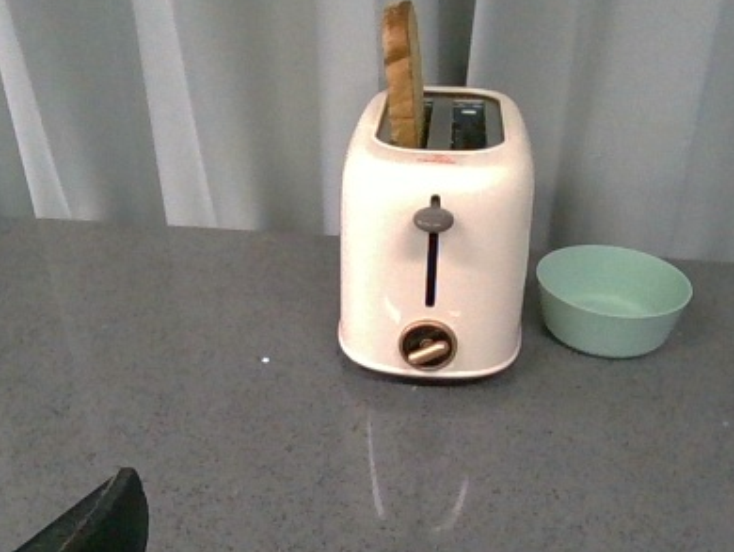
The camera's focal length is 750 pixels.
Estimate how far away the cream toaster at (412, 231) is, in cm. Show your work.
True span: about 12.1 cm
Opposite edges: (341, 231), (527, 233)
Apparent span = sqrt((527 - 341)^2 + (233 - 231)^2) = 186 px
Distance from the camera = focal length * true span / apparent span = 750 * 12.1 / 186 = 48.8 cm
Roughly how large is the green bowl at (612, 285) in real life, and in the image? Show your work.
True span: about 11.0 cm
Opposite edges: (542, 301), (687, 301)
Apparent span = 687 - 542 = 145 px
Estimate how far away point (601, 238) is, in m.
0.74
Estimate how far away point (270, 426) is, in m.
0.51
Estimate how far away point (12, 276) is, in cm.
70.9
